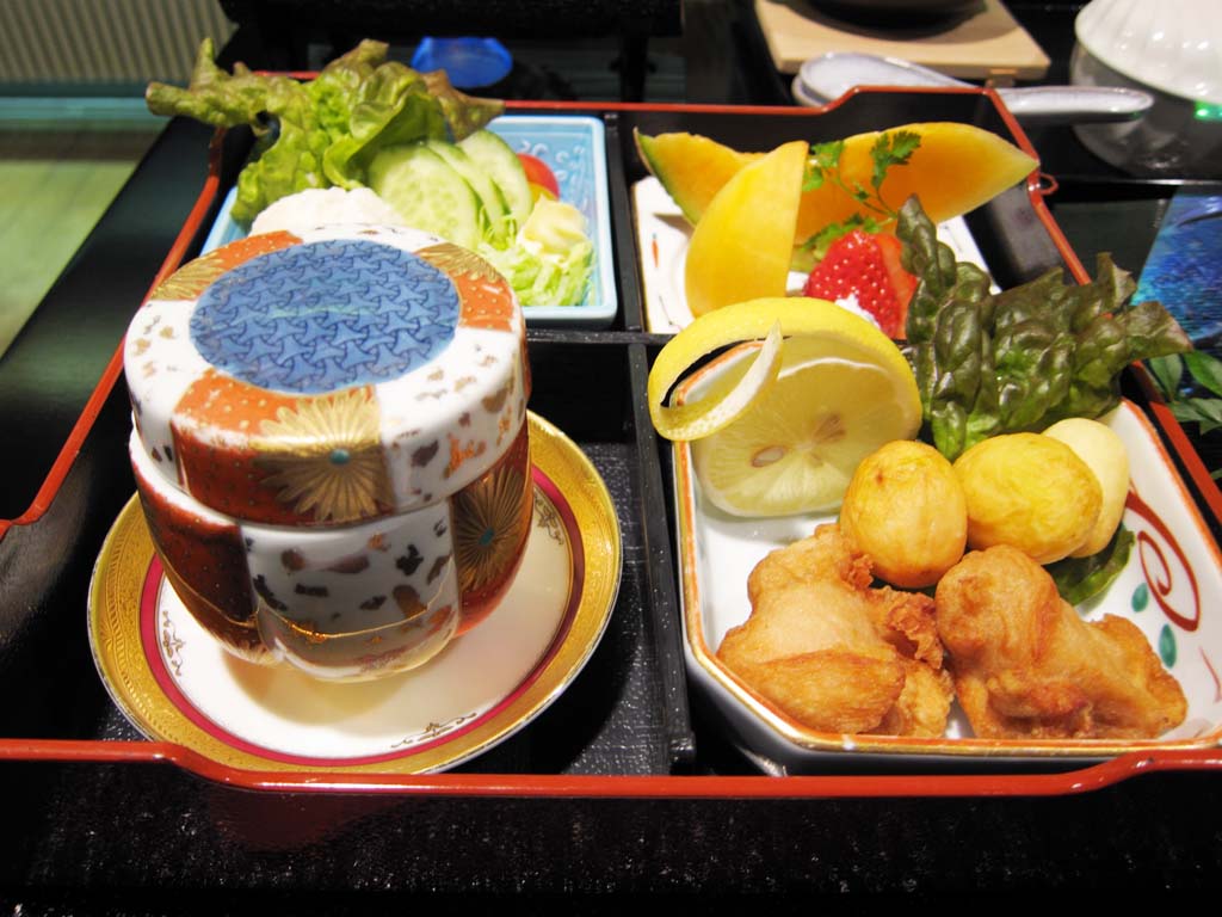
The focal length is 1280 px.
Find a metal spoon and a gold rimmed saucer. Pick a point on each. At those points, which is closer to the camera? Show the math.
Metal spoon: at (1018, 100), depth ≈ 46.1 cm
Gold rimmed saucer: at (383, 708), depth ≈ 27.9 cm
Compare the depths: 27.9 < 46.1
Closer to the camera: gold rimmed saucer
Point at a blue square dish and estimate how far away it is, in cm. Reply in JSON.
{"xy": [575, 189], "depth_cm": 44.6}
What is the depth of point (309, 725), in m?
0.276
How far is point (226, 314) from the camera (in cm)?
24.4
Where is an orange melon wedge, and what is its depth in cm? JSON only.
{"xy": [926, 172], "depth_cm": 41.0}
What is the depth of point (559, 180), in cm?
45.3
